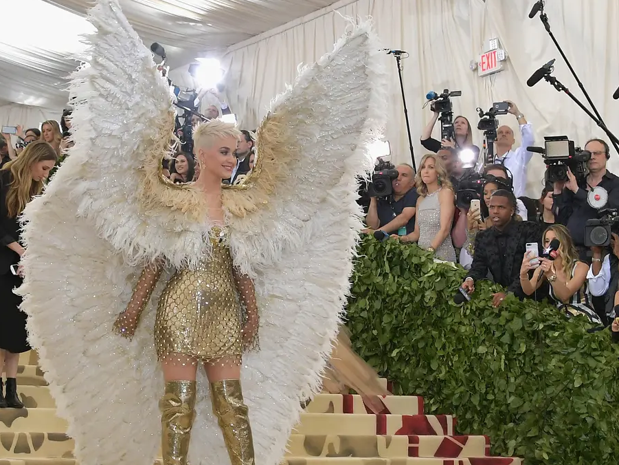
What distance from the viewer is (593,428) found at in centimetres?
498

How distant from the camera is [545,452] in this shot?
521 cm

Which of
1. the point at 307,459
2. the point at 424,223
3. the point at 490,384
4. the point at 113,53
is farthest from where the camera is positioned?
the point at 424,223

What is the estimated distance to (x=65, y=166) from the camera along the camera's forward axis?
3.63 metres

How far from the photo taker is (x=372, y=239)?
6.93 metres

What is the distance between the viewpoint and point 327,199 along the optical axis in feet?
13.2

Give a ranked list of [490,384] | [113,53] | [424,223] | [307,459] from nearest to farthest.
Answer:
[113,53] → [307,459] → [490,384] → [424,223]

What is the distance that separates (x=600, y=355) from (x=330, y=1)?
7.94 m

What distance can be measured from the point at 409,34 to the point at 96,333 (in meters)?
7.85

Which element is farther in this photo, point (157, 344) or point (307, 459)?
point (307, 459)

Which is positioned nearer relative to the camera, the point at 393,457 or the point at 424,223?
the point at 393,457

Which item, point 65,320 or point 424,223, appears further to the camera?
point 424,223

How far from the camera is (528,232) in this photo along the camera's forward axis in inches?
228

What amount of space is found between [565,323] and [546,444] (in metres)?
0.71

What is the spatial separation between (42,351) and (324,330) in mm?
1236

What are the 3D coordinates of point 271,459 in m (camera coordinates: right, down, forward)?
(-0.17, 1.03, 4.13)

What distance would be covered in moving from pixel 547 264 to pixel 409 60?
19.5 feet

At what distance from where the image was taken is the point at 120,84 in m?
3.58

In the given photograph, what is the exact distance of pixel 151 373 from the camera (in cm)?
401

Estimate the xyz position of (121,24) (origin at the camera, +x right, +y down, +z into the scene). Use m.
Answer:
(-0.73, -0.81, 3.54)

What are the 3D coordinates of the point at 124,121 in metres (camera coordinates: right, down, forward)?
(-0.74, -0.44, 3.61)

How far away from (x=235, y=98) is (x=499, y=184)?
814 cm

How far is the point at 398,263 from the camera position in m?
6.64
